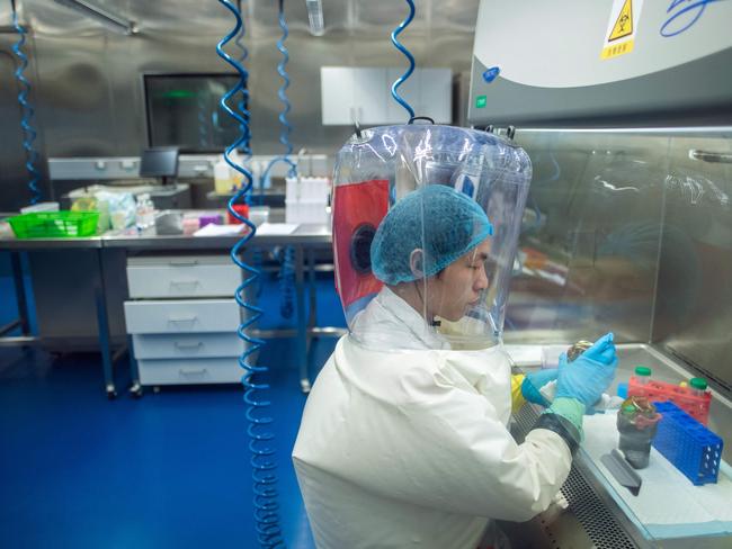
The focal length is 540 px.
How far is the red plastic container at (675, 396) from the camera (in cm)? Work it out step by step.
Opposite edges: (627, 392), (710, 408)
True size ~ 16.3 cm
Apparent size = sqrt((710 - 627)**2 + (408 - 392)**2) = 85 px
Depth = focal length * true size / apparent size = 540 * 16.3 / 85 = 103.6 cm
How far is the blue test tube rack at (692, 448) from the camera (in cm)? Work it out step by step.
Opposite edges: (653, 404), (720, 465)
True size ~ 14.8 cm
Apparent size = sqrt((720 - 653)**2 + (465 - 404)**2) = 91 px
Depth = focal length * true size / apparent size = 540 * 14.8 / 91 = 87.8 cm
